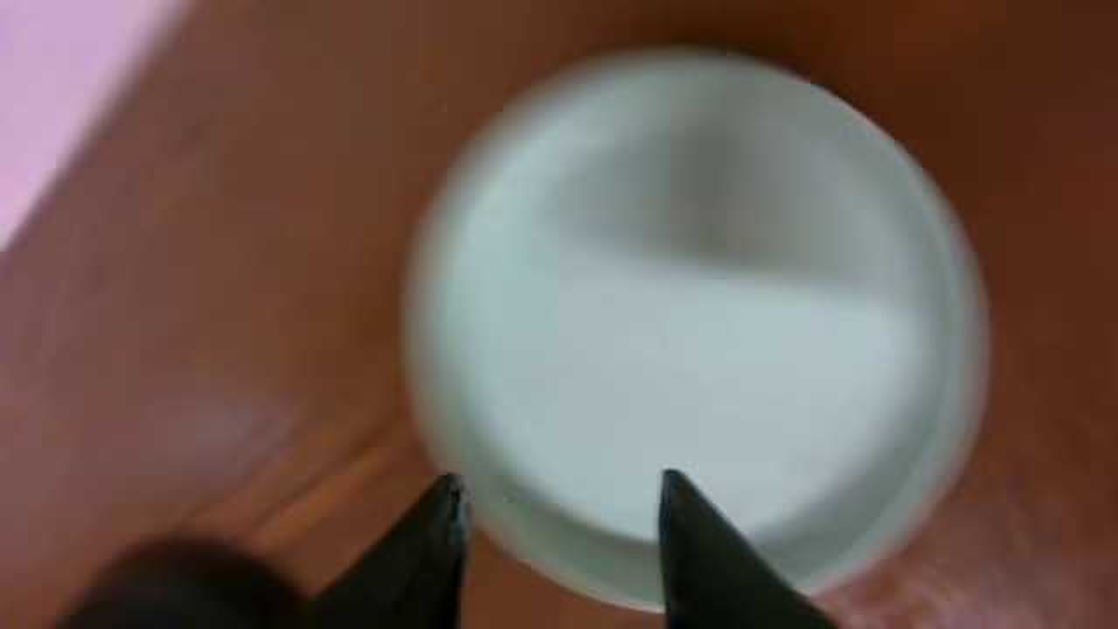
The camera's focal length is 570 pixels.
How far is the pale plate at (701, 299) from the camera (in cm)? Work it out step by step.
True size ≈ 22.9 cm
Edges: (408, 361), (982, 292)
Size in the image = √((982 − 408)² + (361 − 292)²) = 578 px
Depth = focal length × true size ÷ size in the image = 570 × 22.9 ÷ 578 = 22.6 cm
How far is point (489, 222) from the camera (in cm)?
23.8
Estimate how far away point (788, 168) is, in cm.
20.1
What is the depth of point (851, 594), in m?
0.188
